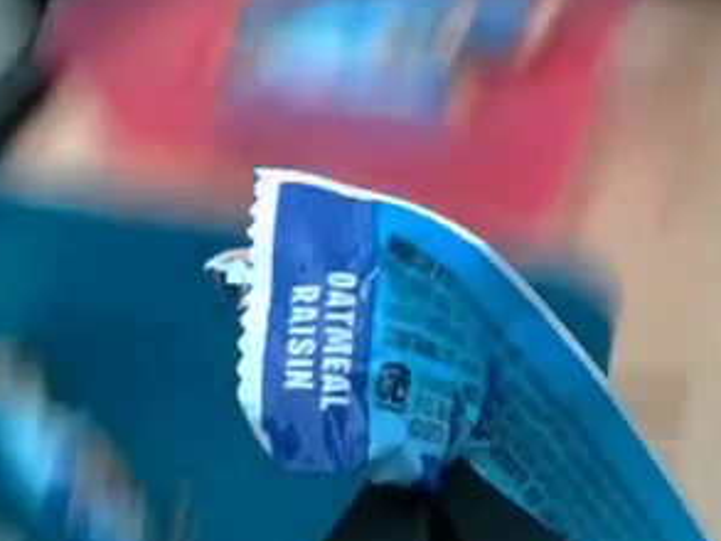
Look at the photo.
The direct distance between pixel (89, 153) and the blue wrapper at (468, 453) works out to 0.36 m.
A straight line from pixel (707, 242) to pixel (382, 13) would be 0.19 m long.
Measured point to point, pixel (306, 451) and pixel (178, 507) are 0.21 m apart.
